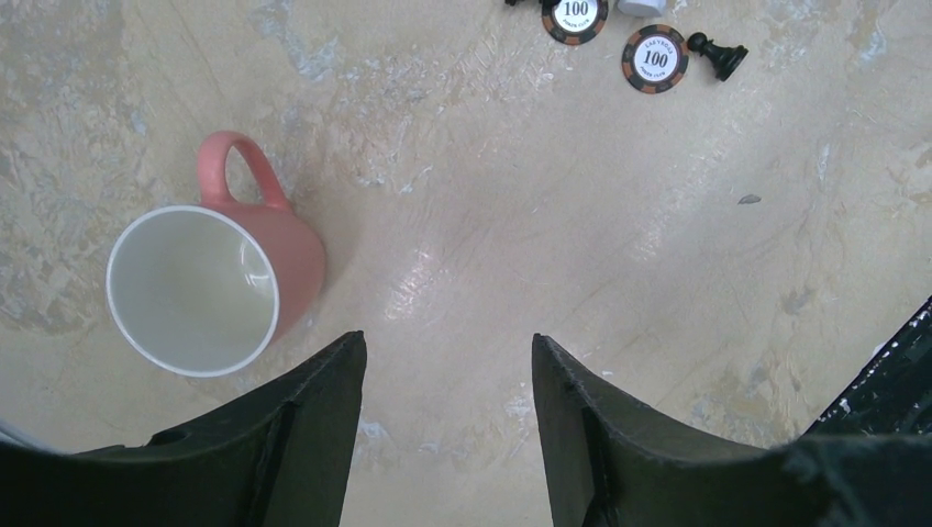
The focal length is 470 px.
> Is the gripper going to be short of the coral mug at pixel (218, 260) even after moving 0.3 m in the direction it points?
nope
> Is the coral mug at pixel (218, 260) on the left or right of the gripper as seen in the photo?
left
